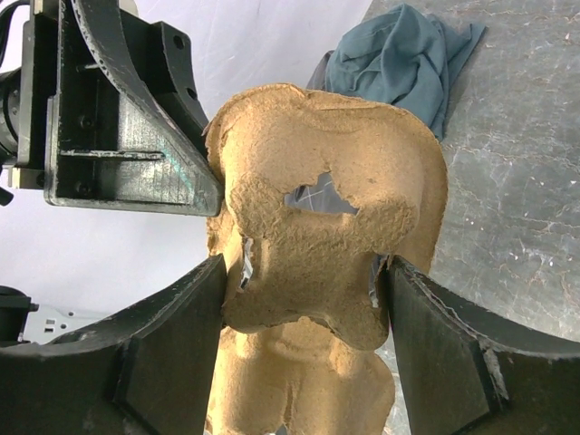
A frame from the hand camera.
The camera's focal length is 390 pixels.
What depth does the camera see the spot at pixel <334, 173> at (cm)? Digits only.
12.8
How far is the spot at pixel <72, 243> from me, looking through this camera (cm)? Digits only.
74.7
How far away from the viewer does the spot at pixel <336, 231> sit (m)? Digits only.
0.122
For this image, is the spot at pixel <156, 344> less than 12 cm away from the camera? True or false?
True
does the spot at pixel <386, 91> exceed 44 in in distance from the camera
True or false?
False
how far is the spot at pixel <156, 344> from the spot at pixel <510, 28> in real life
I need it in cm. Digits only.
50.9
